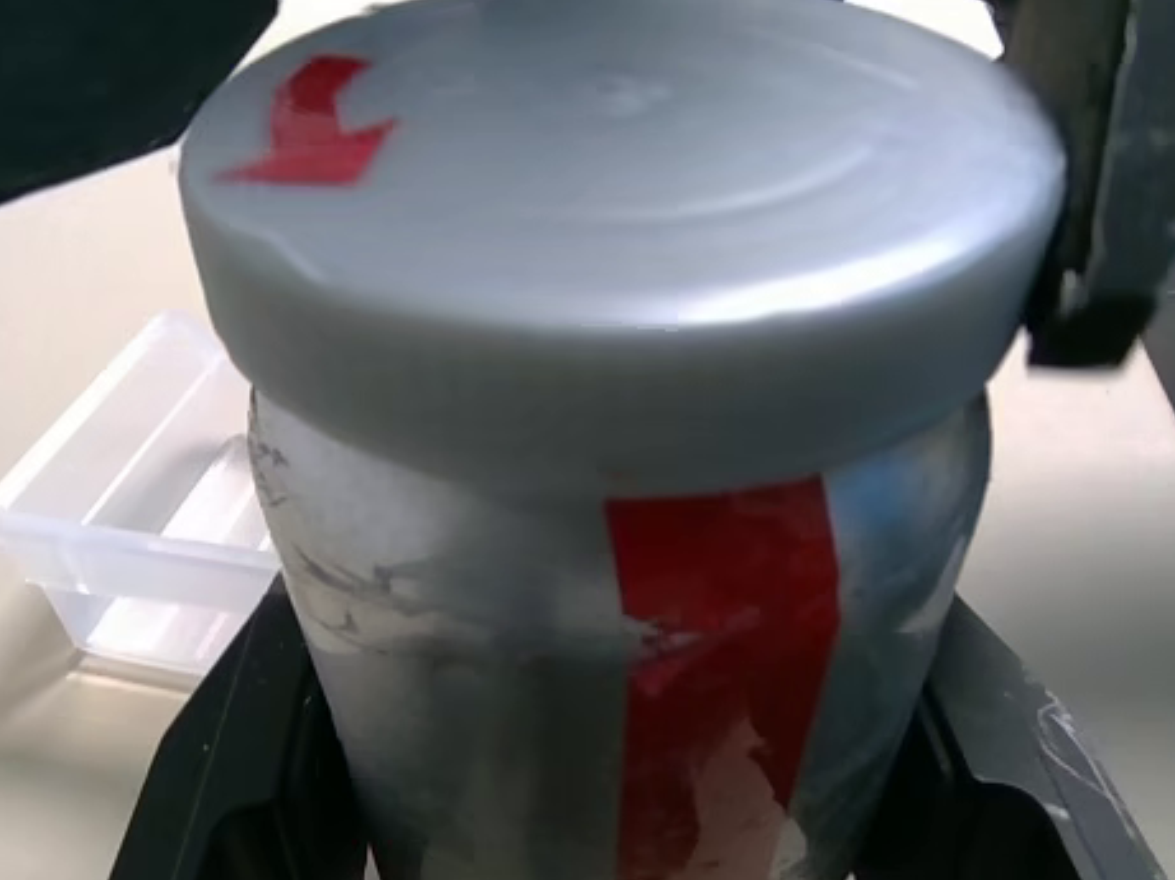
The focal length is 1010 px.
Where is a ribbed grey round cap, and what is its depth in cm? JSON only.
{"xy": [630, 233], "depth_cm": 5.5}
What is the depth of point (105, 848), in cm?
19.8
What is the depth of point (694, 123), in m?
0.065
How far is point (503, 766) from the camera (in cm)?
7.2
